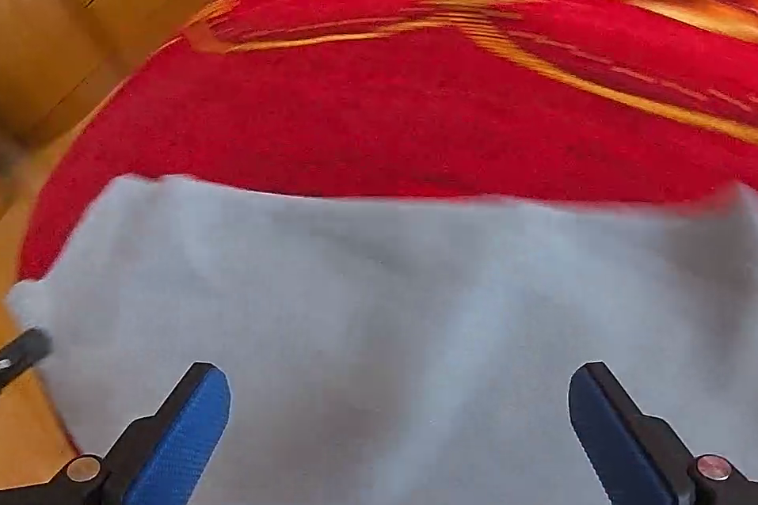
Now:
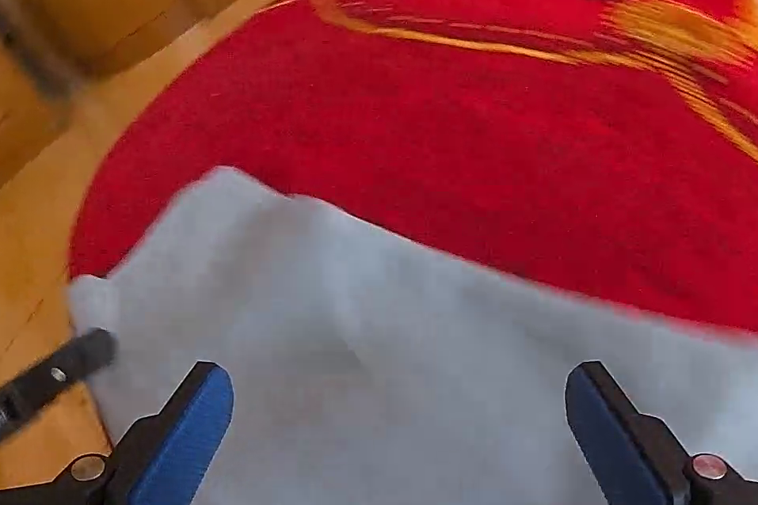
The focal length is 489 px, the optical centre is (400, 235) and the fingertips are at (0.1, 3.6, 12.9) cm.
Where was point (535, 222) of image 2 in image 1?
[341, 159]
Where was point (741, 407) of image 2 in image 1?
[510, 260]
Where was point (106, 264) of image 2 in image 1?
[40, 271]
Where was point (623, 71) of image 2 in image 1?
[425, 32]
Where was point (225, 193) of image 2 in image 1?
[122, 194]
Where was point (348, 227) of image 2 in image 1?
[196, 191]
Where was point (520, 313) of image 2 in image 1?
[319, 221]
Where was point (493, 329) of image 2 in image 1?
[302, 241]
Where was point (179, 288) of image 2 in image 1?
[93, 274]
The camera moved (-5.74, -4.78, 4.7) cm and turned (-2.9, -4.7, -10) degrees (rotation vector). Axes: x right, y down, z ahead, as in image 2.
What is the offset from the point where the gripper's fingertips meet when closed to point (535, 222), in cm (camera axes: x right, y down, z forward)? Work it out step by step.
Match in image 1: (341, 159)
Lens distortion: small
Without the rotation = (341, 159) rotated by (2.9, 4.7, 10) degrees = (397, 128)
Shift in x = 397 - 535 = -138 px
Pixels from centre = 397 - 400 = -3 px
Depth = (focal length · move right - pixels from centre · move ahead) / shift = (489 · (-5.74) - (-3) · 4.7) / (-138) = (-2806.86 - (-14.1)) / (-138) = -2792.76 / (-138) = 20.2 cm
Right of the camera ≈ 5.8 cm
Down from the camera ≈ -0.6 cm
Offset = (right, down, depth) - fingertips = (5.8, -0.6, 20.2) - (0.1, 3.6, 12.9) = (5.7, -4.2, 7.3) cm
Between the fingers? no
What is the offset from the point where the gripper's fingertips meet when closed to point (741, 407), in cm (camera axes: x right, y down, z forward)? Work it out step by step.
Match in image 1: (510, 260)
Lens distortion: too large to triangulate
Estimated depth ≈ 12.1 cm
Right of the camera ≈ 10.9 cm
Down from the camera ≈ 5.5 cm
Offset = (right, down, depth) - fingertips = (10.9, 5.5, 12.1) - (0.1, 3.6, 12.9) = (10.8, 1.9, -0.8) cm
Between the fingers? no
